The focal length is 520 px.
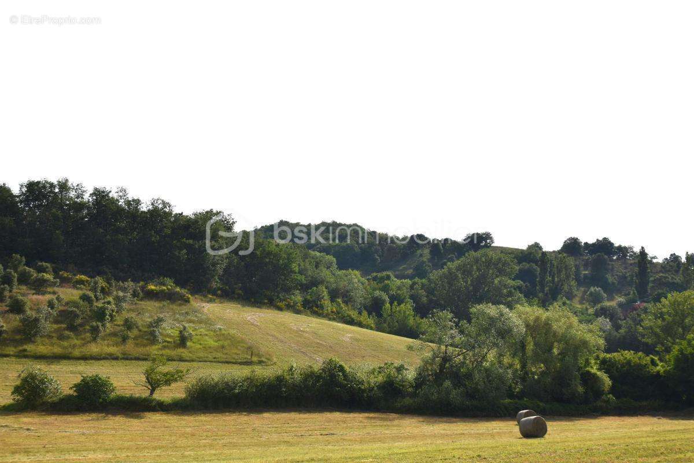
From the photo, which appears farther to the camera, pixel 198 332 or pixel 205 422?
pixel 198 332

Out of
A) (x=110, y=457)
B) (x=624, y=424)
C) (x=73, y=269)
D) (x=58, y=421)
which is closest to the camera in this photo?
(x=110, y=457)

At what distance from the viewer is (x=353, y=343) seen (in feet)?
222

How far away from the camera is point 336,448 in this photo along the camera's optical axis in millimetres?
24016

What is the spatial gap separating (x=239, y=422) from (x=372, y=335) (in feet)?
150

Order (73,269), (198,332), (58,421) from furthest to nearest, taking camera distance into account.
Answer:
(73,269) > (198,332) > (58,421)

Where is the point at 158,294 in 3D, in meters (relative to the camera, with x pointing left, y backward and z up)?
(24.64, -67.62, -8.29)

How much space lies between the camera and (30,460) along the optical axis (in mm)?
19625

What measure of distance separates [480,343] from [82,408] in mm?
30032

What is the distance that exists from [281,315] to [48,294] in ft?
107

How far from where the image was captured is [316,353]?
2363 inches

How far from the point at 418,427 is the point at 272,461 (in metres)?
15.2

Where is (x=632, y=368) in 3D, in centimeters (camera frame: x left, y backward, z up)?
(-2593, -4694, -1243)

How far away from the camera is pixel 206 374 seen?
41438 mm

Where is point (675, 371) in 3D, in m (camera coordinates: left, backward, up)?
(-28.60, -44.94, -12.15)

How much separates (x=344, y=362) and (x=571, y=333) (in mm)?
23857

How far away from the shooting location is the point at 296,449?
23.7 m

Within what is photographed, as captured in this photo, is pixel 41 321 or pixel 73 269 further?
pixel 73 269

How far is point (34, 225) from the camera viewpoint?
257ft

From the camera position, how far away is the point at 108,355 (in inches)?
1869

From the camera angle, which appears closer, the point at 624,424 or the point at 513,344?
the point at 624,424

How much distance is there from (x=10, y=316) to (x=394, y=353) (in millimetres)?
42369

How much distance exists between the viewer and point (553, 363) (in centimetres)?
4531
